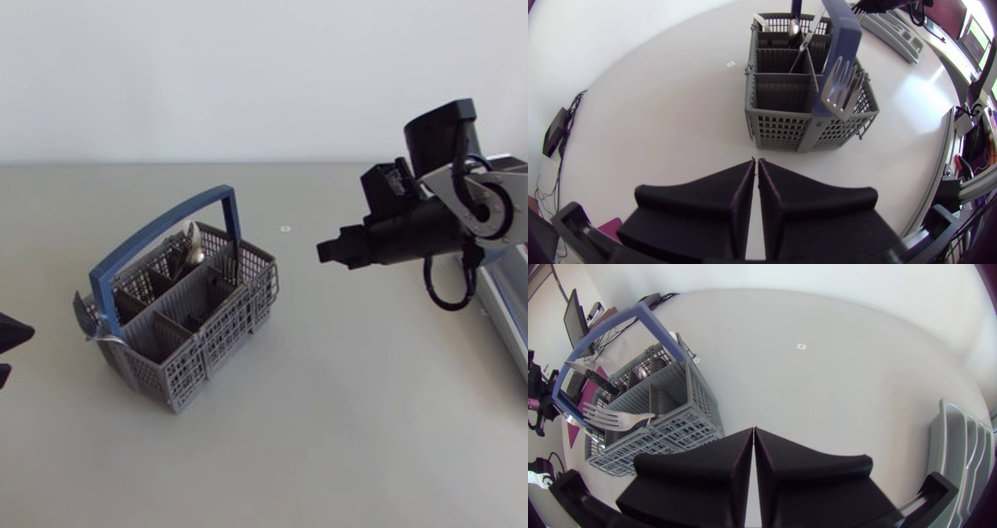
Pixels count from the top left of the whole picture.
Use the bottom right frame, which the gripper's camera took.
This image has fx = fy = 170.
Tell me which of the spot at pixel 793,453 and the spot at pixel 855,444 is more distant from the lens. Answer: the spot at pixel 855,444
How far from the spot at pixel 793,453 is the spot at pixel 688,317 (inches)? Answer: 23.1 in
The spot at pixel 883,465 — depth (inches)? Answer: 6.7 in
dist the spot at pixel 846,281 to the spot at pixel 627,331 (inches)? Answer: 38.6 in
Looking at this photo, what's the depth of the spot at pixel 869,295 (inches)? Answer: 14.3 in
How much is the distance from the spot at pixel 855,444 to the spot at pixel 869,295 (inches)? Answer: 17.5 in
